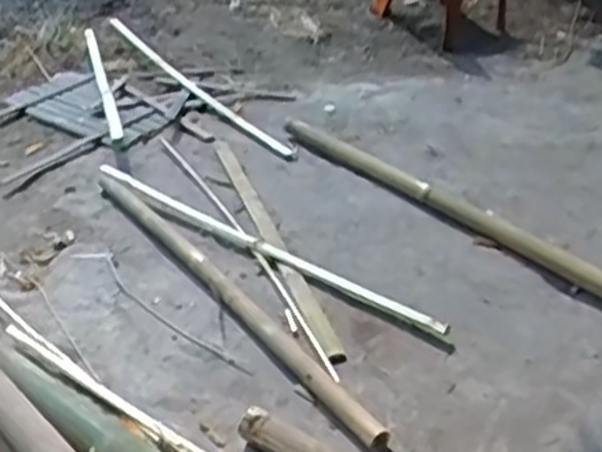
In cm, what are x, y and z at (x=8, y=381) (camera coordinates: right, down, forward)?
(-40.4, 21.5, 114.9)

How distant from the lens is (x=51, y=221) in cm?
178.4

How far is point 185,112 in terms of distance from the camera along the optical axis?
2347mm

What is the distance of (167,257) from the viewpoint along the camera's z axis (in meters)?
1.568

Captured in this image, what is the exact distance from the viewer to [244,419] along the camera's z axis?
1152 mm

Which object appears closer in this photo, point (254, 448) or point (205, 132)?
point (254, 448)

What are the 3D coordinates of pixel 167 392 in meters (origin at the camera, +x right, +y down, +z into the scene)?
(-0.205, 0.255, 1.266)

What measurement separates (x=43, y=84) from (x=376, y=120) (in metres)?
1.069

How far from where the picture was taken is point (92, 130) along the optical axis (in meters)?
2.217

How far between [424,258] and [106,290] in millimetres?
610

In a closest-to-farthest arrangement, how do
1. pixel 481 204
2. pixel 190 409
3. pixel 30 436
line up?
pixel 30 436 < pixel 190 409 < pixel 481 204

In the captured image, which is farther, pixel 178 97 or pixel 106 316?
pixel 178 97

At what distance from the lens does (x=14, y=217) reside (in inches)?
71.57

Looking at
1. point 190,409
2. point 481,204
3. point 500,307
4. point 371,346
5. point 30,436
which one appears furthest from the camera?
point 481,204

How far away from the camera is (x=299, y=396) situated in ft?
4.033

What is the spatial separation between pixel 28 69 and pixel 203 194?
118.6 centimetres

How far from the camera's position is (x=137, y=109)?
2.358 meters

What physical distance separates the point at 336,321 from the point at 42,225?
72.8 cm

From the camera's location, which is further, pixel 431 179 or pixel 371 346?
pixel 431 179

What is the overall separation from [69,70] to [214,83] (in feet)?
1.659

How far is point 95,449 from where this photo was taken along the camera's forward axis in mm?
1053

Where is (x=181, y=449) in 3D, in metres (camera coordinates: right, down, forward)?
(-0.162, 0.303, 1.113)

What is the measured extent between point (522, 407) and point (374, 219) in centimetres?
62.3
